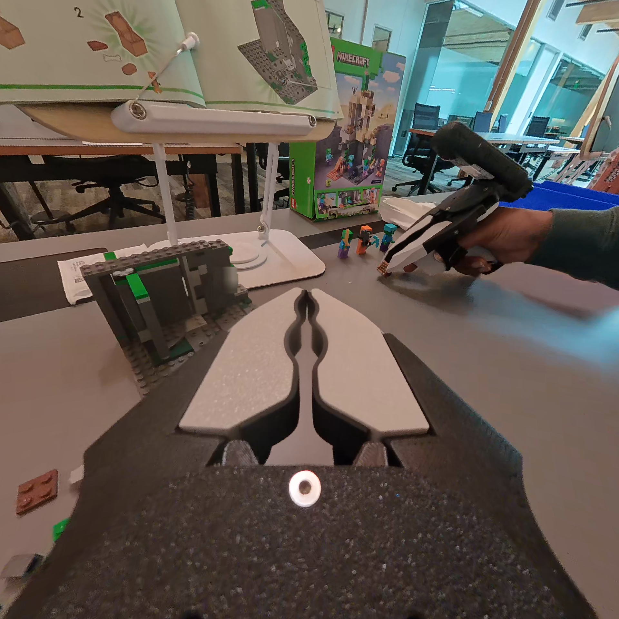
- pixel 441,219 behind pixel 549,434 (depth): 0.14m
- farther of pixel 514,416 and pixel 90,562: pixel 514,416
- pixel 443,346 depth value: 0.27m
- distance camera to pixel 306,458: 0.18m
